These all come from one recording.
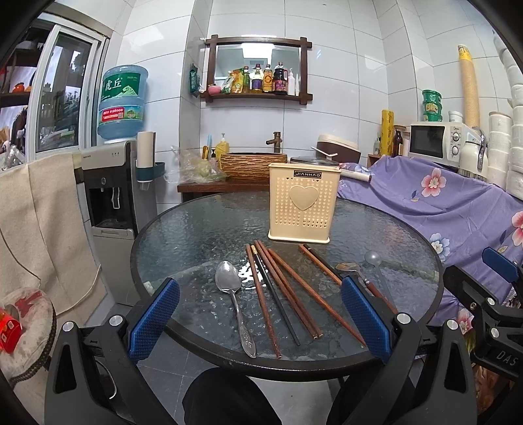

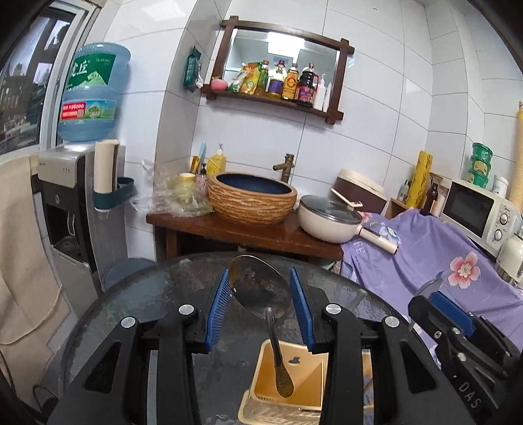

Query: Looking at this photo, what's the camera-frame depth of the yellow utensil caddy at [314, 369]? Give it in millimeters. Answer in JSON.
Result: {"value_mm": 172}
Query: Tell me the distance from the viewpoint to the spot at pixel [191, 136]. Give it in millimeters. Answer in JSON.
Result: {"value_mm": 984}
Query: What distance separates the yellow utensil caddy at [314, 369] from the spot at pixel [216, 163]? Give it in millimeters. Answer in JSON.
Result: {"value_mm": 992}
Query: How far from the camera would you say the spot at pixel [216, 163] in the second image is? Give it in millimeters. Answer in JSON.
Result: {"value_mm": 1001}
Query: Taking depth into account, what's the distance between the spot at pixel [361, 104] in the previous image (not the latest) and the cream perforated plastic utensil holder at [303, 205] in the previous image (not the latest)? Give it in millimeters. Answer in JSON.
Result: {"value_mm": 1399}
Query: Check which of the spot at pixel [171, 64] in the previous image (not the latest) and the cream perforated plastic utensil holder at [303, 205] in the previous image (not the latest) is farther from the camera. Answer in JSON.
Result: {"value": "spot at pixel [171, 64] in the previous image (not the latest)"}
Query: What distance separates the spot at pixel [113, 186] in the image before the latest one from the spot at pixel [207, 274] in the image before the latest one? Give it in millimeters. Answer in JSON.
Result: {"value_mm": 774}
